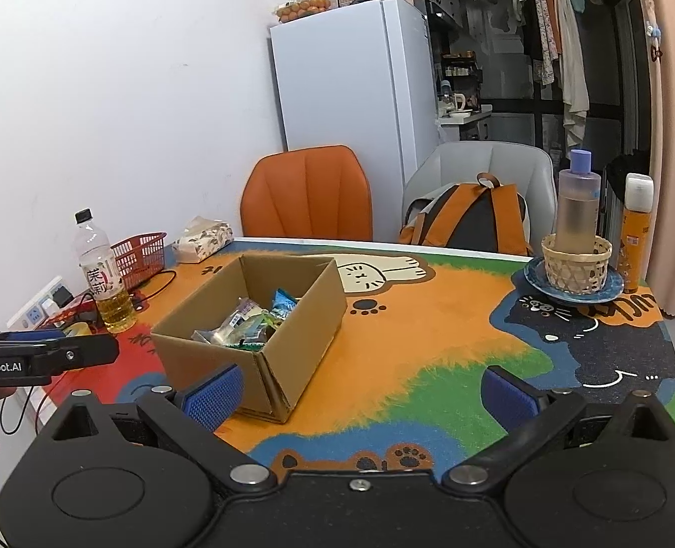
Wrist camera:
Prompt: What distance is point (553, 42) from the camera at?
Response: about 179.6 cm

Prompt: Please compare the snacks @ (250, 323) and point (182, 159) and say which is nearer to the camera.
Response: the snacks @ (250, 323)

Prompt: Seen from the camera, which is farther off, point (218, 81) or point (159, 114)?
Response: point (218, 81)

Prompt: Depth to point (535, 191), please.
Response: about 84.9 cm

